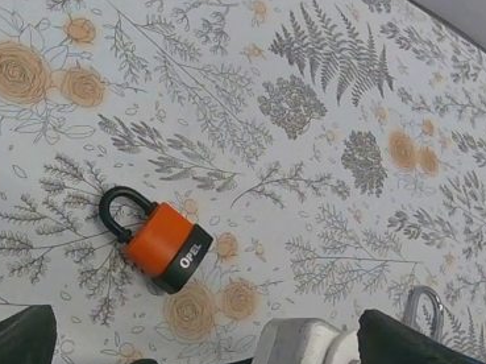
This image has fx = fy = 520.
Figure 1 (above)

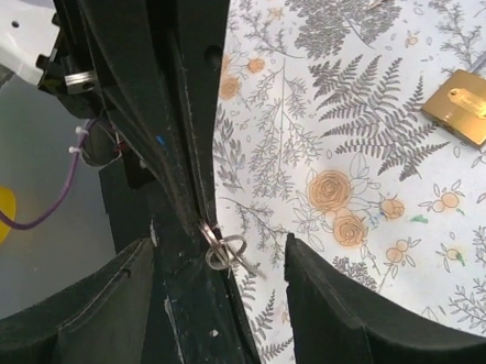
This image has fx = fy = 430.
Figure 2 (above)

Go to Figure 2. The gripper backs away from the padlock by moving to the left.
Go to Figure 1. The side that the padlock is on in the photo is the left.
